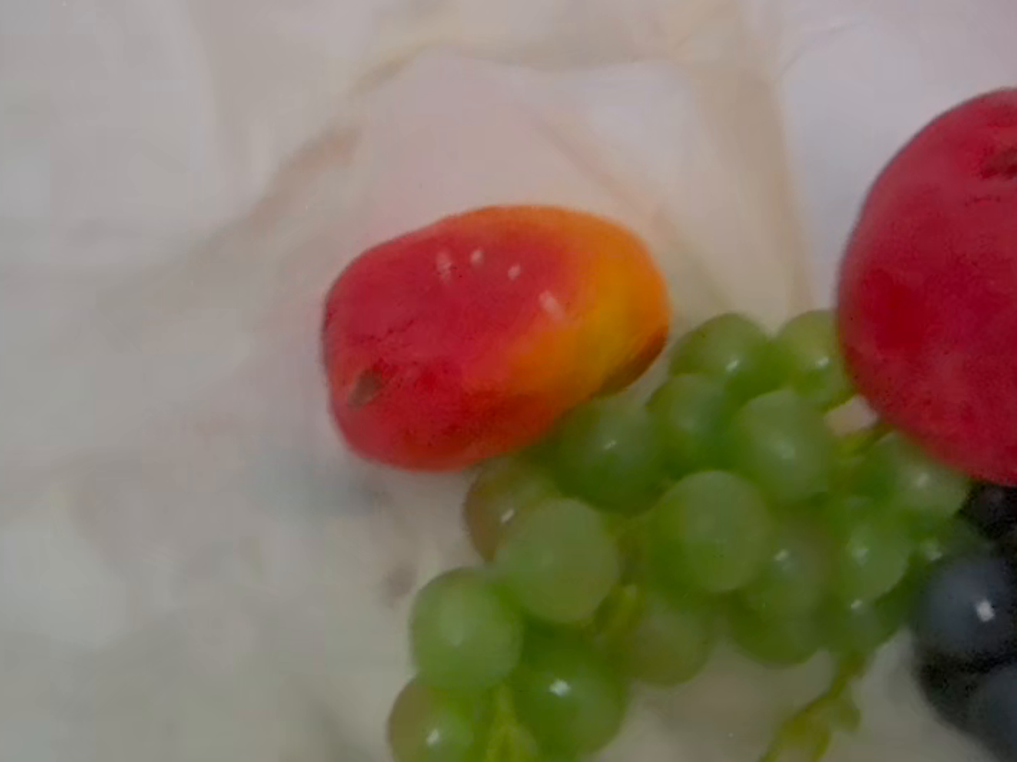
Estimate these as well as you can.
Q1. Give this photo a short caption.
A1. Assorted fruit on a pale surface

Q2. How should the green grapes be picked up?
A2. Lift them gently by the stem so the grapes don't get squashed or fall off.

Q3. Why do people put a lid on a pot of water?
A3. A lid keeps the heat in, so the water boils faster.

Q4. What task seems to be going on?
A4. No action is visible, but the gripper may be about to pick up or sort some fruit.

Q5. Give me the depth of the red-yellow mango seen at (487,332). Roughly is fine.
A5. 166 millimetres

